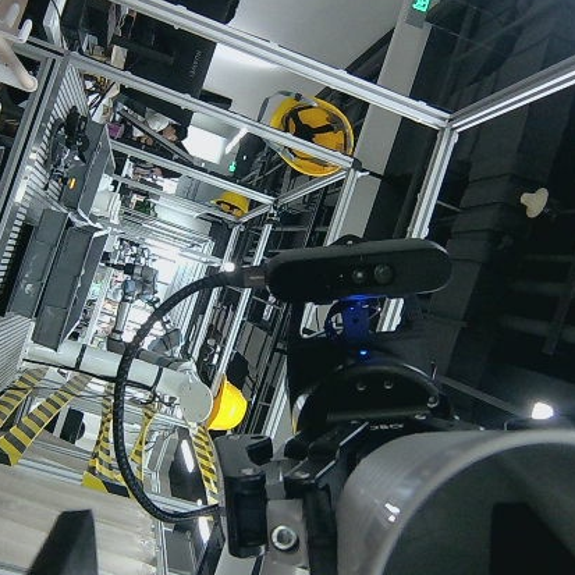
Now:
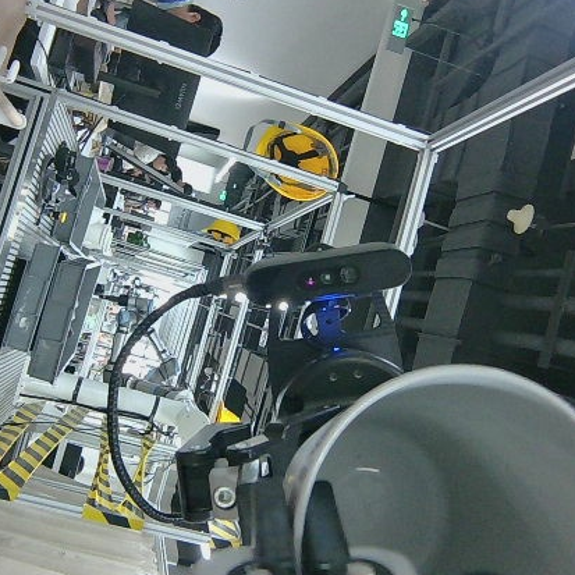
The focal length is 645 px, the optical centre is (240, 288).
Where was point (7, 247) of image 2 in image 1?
[14, 211]
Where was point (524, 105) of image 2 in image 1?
[553, 86]
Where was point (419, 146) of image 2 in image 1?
[439, 125]
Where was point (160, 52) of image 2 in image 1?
[177, 16]
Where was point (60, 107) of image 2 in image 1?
[72, 70]
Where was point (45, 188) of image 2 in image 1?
[54, 153]
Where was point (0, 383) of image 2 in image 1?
[4, 348]
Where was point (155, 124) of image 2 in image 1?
[167, 91]
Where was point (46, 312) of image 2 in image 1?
[52, 279]
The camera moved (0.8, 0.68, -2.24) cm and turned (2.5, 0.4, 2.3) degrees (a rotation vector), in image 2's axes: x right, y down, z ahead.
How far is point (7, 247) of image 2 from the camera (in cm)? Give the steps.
In image 1: (14, 211)
Lens distortion: small
Corrected for the turn = (14, 211) rotated by (-2.5, -0.4, -2.3) degrees = (7, 248)
Parallax in y = 248 - 247 = 1 px, too small to triangulate
Depth by eye ≈ 182.7 cm
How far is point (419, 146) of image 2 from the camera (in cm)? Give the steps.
In image 1: (439, 125)
Lens distortion: small
Corrected for the turn = (439, 125) rotated by (-2.5, -0.4, -2.3) degrees = (426, 147)
Parallax in x = 426 - 419 = 7 px, too small to triangulate
Depth by eye ≈ 136.4 cm
